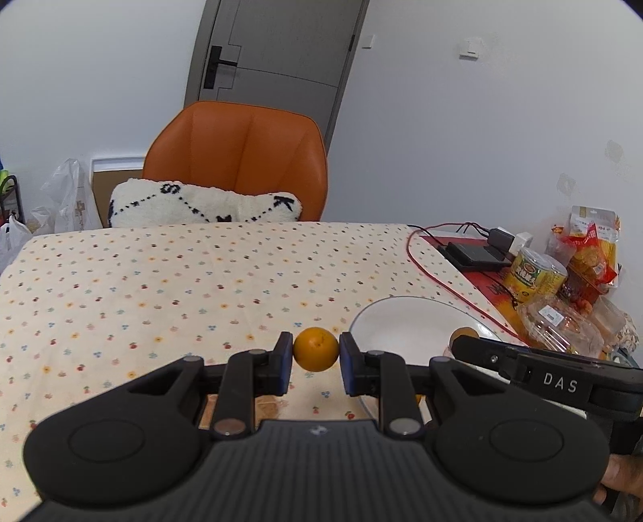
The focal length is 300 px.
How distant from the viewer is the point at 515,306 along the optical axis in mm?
452

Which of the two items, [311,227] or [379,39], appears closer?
[311,227]

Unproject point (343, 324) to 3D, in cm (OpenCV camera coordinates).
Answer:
(2.8, 6.0, 31.9)

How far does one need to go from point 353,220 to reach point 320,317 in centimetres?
131.7

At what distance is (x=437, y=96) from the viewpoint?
1006 millimetres

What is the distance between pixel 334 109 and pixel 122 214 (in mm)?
1433

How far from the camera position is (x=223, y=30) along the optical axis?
1073 mm

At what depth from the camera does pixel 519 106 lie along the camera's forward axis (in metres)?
0.708

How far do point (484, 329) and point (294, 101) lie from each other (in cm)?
157.9

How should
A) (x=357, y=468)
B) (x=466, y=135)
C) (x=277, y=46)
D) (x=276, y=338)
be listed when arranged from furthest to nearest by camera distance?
(x=277, y=46) → (x=466, y=135) → (x=276, y=338) → (x=357, y=468)

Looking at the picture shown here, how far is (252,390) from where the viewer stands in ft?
0.257

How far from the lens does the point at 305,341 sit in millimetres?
140

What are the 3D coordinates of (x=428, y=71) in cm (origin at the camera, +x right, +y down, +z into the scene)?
(47.1, -84.6, 101.2)

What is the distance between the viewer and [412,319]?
0.317 m

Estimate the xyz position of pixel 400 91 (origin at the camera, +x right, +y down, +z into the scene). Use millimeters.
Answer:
(384, -824, 1174)

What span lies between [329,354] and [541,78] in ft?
3.523

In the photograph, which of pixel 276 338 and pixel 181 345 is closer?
pixel 181 345

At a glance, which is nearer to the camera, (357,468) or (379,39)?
(357,468)

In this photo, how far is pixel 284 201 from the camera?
0.672 m

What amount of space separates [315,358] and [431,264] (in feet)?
1.364

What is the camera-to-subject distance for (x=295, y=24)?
119.1cm

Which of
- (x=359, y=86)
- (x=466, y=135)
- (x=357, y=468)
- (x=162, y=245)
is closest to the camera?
(x=357, y=468)

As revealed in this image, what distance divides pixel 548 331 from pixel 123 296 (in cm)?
54.3
